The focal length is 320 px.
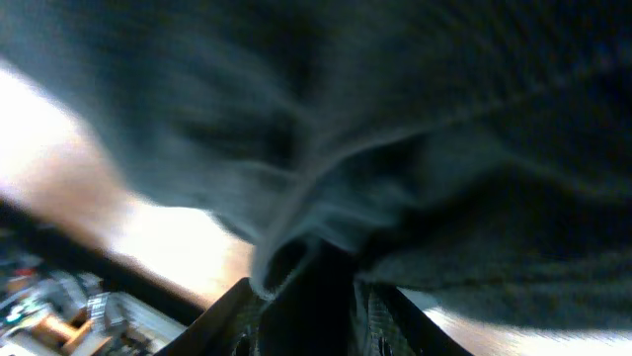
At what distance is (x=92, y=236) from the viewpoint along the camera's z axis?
285 millimetres

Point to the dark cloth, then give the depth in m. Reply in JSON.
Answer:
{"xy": [326, 198], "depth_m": 0.129}

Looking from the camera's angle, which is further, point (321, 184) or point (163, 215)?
point (163, 215)

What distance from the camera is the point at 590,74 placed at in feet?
0.268

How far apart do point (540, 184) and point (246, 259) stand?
0.524ft

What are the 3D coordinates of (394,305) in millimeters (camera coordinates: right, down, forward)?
(19, 30, 75)

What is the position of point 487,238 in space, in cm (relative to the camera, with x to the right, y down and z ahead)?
(6.2, 2.2, 11.3)

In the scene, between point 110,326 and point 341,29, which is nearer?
point 341,29

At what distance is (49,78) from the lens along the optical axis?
17.0cm

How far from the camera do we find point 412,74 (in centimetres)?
9.8

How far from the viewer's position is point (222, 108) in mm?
140

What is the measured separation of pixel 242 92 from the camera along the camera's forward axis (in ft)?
0.428

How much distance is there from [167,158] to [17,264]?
0.901 ft

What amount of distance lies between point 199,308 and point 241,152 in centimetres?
20.0

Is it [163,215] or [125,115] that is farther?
[163,215]

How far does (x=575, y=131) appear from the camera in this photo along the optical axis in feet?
0.296

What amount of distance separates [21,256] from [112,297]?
0.332ft

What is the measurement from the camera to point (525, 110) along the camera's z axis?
0.092m
